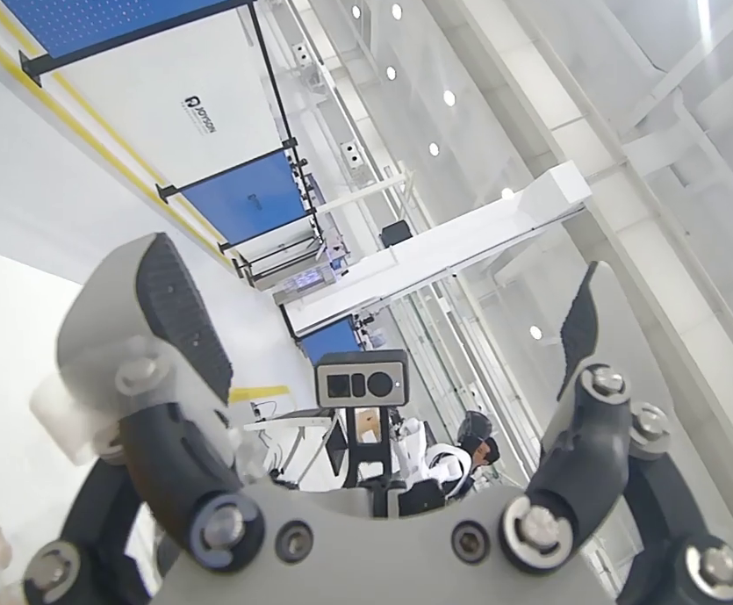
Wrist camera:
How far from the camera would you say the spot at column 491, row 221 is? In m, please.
That's 5.976 meters.
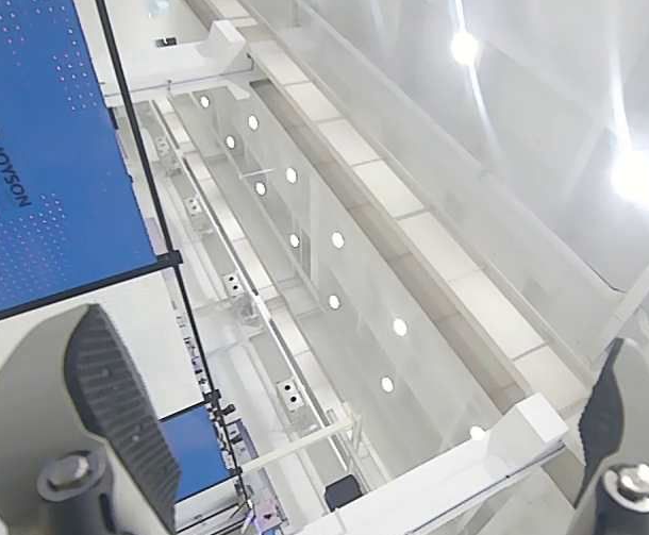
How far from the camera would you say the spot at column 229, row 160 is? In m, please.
That's 10.440 meters.
